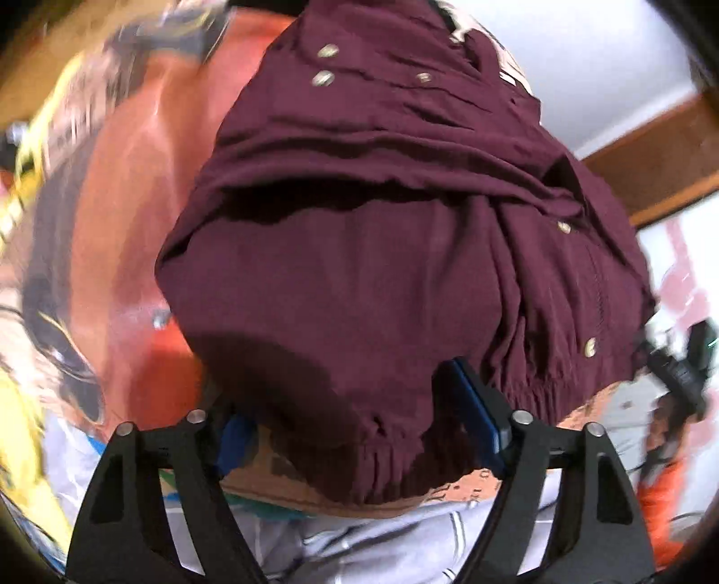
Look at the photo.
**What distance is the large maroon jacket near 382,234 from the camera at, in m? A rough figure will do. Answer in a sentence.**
The distance from the camera to the large maroon jacket near 382,234 is 0.12 m.

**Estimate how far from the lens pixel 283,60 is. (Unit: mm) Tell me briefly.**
The depth of pixel 283,60 is 145 mm.

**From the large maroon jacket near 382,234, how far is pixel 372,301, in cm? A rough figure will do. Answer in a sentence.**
The actual distance between the large maroon jacket near 382,234 and pixel 372,301 is close to 3 cm.

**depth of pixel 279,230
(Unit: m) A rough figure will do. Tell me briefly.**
Pixel 279,230 has a depth from the camera of 0.11 m.

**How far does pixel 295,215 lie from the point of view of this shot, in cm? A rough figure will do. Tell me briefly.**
Looking through the camera, pixel 295,215 is about 11 cm away.

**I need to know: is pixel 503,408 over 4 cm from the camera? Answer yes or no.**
yes

